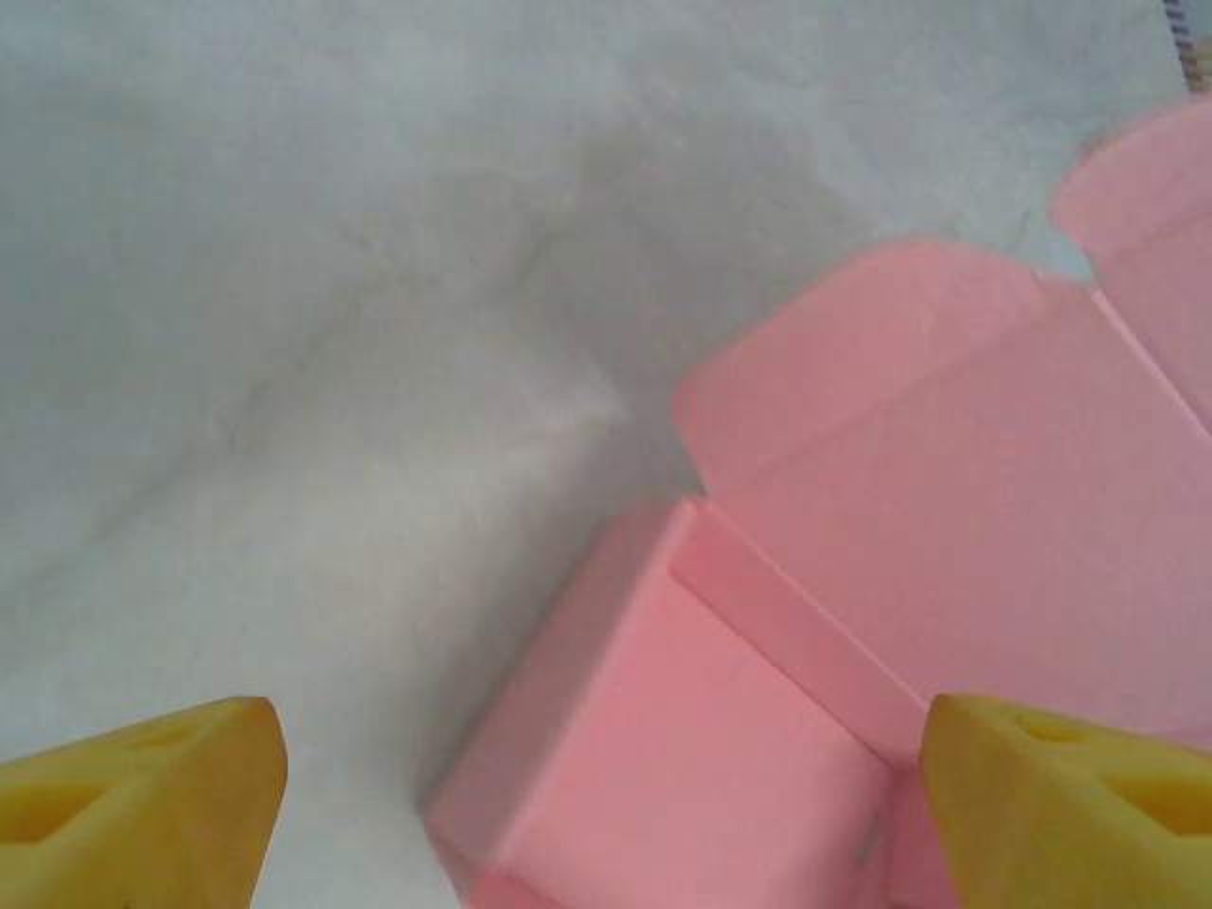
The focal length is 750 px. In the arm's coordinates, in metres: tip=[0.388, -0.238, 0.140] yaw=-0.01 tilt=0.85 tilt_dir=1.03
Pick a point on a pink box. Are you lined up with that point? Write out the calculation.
Pink box: pixel (953, 455)
Where the gripper would land if lowered vertically: (372, 690)
Error right in the image ≈ 0.103 m
Error up in the image ≈ 0.053 m
Image right, in the arm's axes = (cos(yaw), sin(yaw)) = (cos(-0.01), sin(-0.01)) = (1.000, -0.010)
Image up, in the arm's axes = (-sin(yaw), cos(yaw)) = (0.010, 1.000)
Move = error right · image right + error up · image up = 0.103 · (1.000, -0.010) + 0.053 · (0.010, 1.000) = (0.104, 0.052) m
Goal = tip + move = (0.388, -0.238) + (0.104, 0.052) = (0.492, -0.186) m
Length of the move = √(0.104² + 0.052²) = 0.116 m
Lined up (within 0.02 m)? 0.116 ≥ 0.02, so no
